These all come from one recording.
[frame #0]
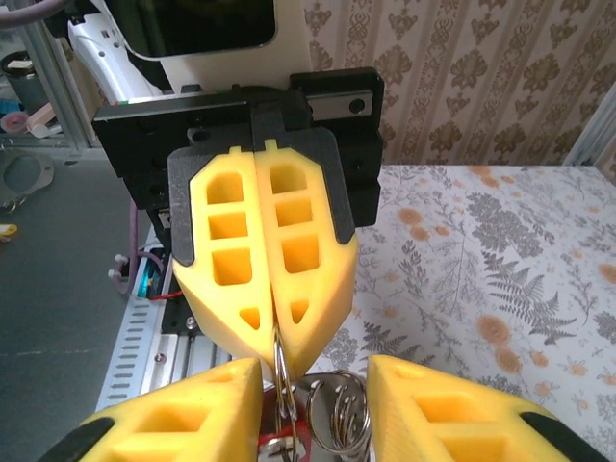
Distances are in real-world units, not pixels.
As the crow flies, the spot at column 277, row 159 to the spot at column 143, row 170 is 5.5 centimeters.
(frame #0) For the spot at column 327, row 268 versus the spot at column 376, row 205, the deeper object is the spot at column 376, row 205.
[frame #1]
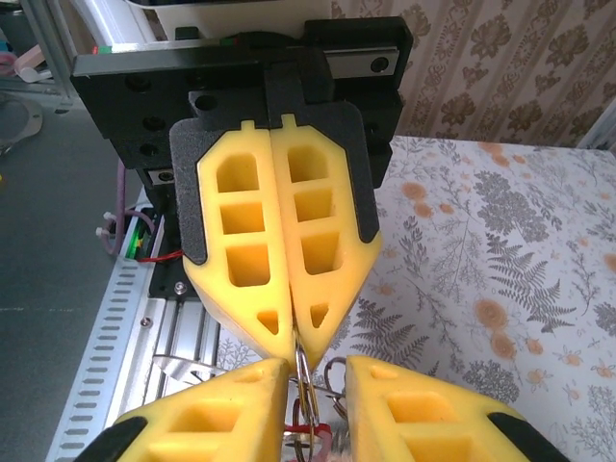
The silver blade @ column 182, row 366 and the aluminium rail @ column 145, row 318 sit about 6.7 centimeters from each other.
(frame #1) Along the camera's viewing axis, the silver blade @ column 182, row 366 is 37.7 centimeters out.
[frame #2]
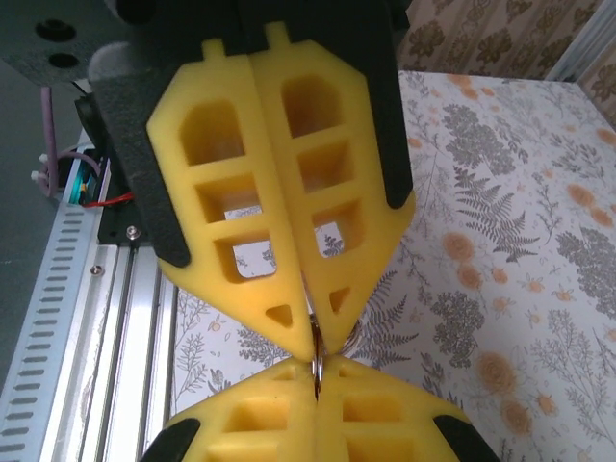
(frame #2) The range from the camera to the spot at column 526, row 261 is 45.7 centimeters.
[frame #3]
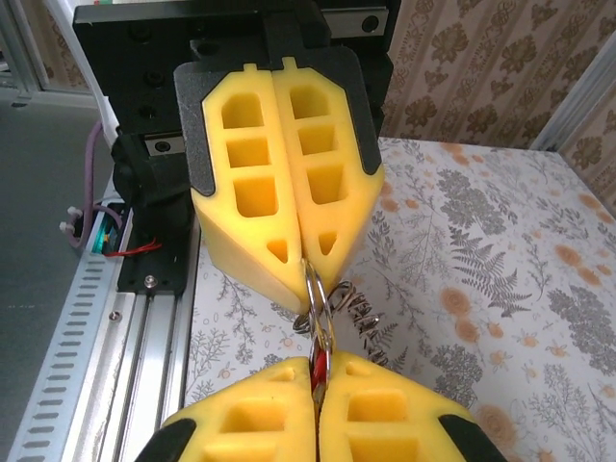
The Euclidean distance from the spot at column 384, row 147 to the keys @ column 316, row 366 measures 64.3 centimeters.
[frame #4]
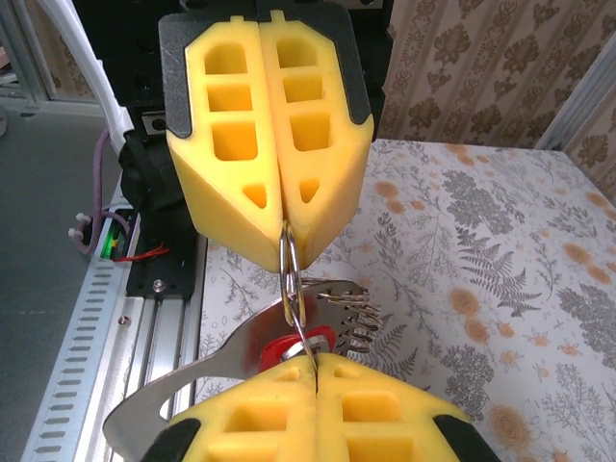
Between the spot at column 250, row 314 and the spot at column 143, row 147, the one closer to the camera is the spot at column 143, row 147.
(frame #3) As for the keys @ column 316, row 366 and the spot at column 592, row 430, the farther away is the spot at column 592, row 430.
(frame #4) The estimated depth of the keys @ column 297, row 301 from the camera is 9.0 centimeters.
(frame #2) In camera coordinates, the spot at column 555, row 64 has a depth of 76.3 centimeters.
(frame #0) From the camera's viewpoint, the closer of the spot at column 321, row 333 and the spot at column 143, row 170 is the spot at column 321, row 333.
